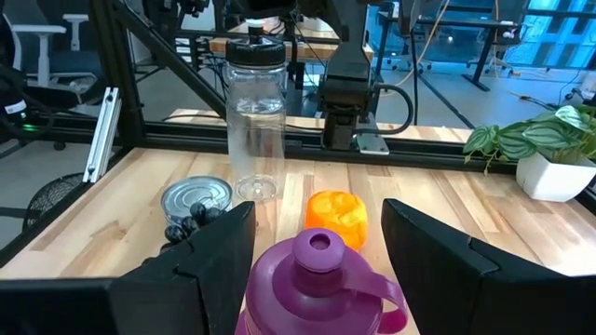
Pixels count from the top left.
What's the bottle at (255,54)'s width? Roughly is fine. 0.07 metres
Tell me: the bottle at (255,54) or the small tin can, which is nearer the camera? The bottle
Length of the bottle at (255,54) (longest side)? Roughly is fine. 0.22 metres
How far do you reckon the small tin can at (208,190) is from the bottle at (255,54)? Roughly is fine. 0.18 metres
